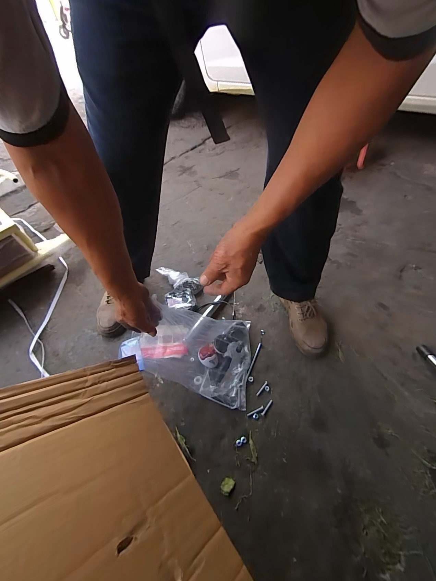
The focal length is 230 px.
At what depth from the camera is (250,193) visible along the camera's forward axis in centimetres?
117.1

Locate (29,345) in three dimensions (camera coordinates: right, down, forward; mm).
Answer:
(-554, 161, 690)

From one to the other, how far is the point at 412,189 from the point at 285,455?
4.264 feet

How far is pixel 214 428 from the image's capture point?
550 millimetres

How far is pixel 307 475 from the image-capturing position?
1.593ft

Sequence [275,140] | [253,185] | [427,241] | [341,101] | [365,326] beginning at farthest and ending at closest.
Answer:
[253,185] > [427,241] > [365,326] > [275,140] > [341,101]

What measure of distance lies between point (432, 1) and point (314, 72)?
222 mm

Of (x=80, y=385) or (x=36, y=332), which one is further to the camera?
(x=36, y=332)

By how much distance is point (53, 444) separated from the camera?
10.83 inches

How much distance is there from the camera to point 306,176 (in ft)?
0.879

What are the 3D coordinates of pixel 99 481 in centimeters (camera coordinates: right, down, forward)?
(-13.4, 21.7, 26.8)

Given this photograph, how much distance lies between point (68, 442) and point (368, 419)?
59.0 cm

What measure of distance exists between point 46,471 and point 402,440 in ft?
2.110

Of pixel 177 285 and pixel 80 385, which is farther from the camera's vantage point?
pixel 177 285

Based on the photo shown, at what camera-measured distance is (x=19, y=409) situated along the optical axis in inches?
10.95

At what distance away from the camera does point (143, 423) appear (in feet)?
1.095

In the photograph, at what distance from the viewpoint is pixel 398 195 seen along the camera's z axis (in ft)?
3.693

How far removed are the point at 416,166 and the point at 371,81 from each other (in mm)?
1371

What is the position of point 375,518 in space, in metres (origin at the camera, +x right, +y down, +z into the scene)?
(0.296, 0.428, 0.441)

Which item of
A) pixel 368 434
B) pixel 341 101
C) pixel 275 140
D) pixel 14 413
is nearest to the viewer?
pixel 341 101

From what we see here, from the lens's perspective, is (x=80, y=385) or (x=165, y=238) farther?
(x=165, y=238)

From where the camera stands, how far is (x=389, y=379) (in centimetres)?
58.5

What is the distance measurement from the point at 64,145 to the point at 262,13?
1.125 feet
